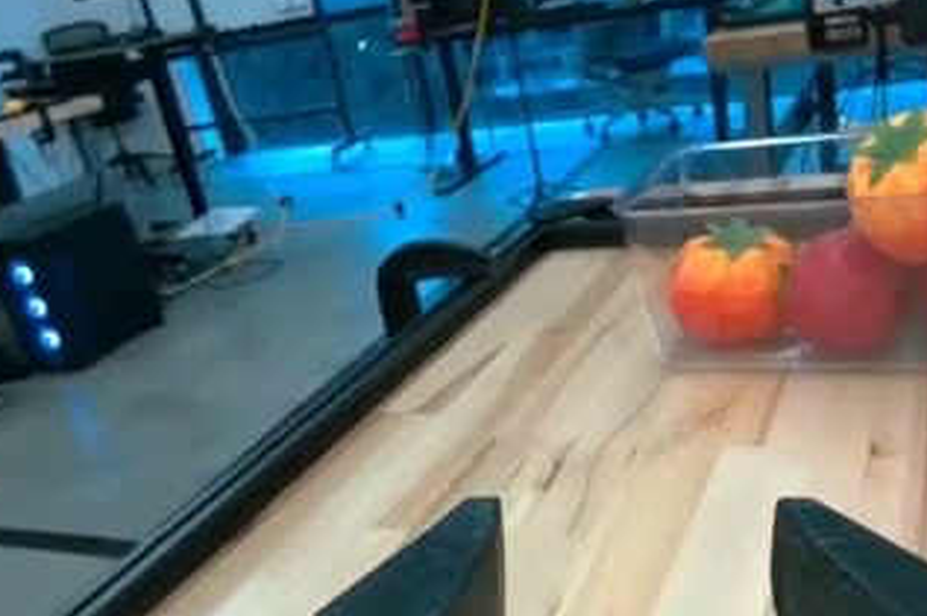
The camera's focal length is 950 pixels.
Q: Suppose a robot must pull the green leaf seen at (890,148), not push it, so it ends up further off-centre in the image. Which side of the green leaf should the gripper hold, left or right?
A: right
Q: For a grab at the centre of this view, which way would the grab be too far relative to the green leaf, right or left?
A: left
